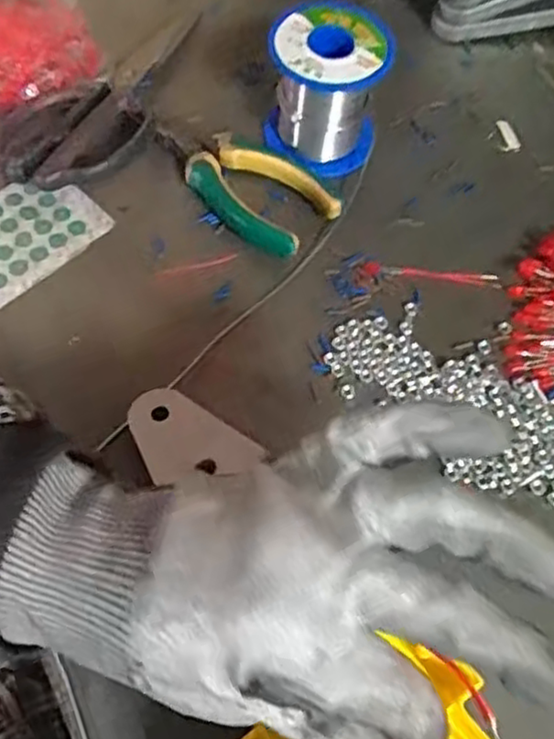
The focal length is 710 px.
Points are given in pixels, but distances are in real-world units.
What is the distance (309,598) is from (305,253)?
23.9 centimetres

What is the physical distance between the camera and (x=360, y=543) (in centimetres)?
18.8

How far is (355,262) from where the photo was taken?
38.4 centimetres

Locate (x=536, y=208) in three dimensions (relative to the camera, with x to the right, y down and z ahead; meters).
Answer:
(0.148, -0.091, 0.413)

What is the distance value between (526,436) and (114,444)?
0.646 ft

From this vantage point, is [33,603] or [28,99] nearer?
[33,603]

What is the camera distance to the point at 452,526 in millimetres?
194

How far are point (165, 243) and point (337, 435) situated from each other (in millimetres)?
207

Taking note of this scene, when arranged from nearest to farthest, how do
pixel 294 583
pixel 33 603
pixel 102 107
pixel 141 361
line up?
pixel 294 583 → pixel 33 603 → pixel 141 361 → pixel 102 107

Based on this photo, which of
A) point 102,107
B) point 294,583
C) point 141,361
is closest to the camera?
point 294,583

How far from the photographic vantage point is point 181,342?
356mm

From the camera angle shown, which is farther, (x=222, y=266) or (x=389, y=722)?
(x=222, y=266)

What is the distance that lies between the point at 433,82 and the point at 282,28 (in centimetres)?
12.5

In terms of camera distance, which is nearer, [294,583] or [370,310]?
[294,583]

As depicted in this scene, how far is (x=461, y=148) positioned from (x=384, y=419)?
0.28 meters

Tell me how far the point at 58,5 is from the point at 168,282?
202mm

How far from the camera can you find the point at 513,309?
14.91 inches

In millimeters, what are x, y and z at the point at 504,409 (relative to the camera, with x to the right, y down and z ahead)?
(111, 20, 348)

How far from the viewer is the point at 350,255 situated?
1.267ft

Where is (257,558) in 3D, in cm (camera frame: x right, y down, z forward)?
(-0.5, 4.8, 17.9)

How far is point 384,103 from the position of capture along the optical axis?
44.3cm

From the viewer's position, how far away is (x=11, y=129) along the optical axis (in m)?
0.41

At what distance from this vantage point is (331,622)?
0.18 meters
